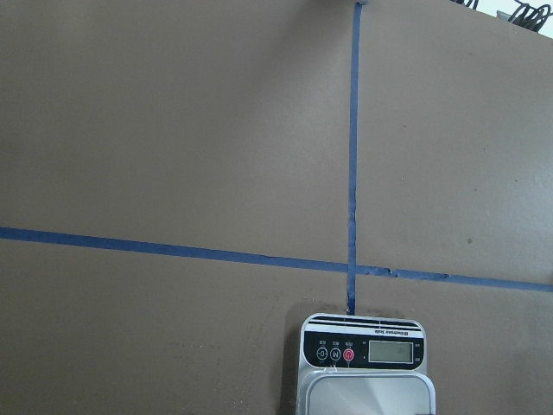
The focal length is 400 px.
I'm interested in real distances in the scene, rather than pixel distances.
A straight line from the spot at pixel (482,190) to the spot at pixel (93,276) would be 19 inches long.
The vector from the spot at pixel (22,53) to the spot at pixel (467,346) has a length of 22 inches.
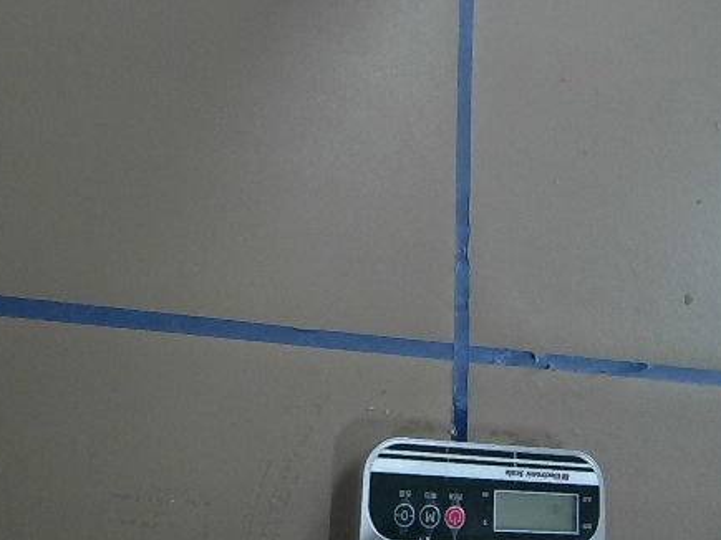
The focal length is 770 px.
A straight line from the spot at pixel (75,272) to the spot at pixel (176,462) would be 4 inches long.
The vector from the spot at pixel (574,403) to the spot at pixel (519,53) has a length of 9 inches.
